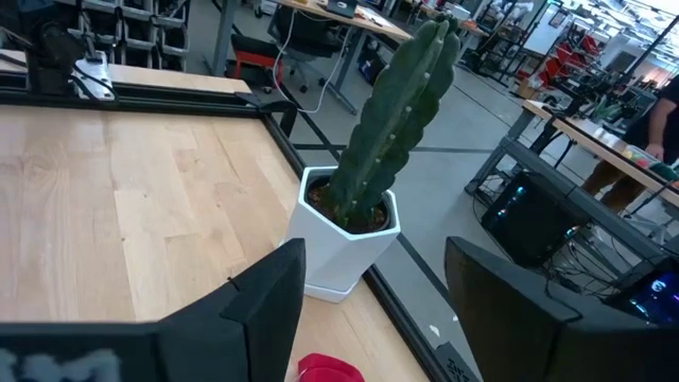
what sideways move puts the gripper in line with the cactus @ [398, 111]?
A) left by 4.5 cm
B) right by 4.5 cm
B
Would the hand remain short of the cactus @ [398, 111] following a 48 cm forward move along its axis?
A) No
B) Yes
A
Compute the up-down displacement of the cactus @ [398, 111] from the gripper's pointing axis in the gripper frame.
up by 1.2 cm
